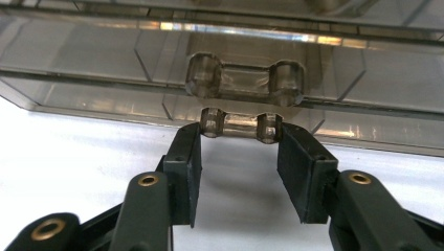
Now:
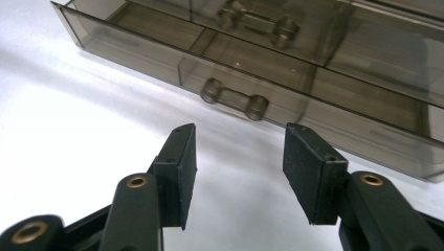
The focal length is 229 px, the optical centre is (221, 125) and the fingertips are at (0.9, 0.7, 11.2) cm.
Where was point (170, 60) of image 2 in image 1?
[150, 101]
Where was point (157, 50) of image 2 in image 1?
[130, 95]
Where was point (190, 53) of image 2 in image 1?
[171, 90]
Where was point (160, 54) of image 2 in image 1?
[135, 97]
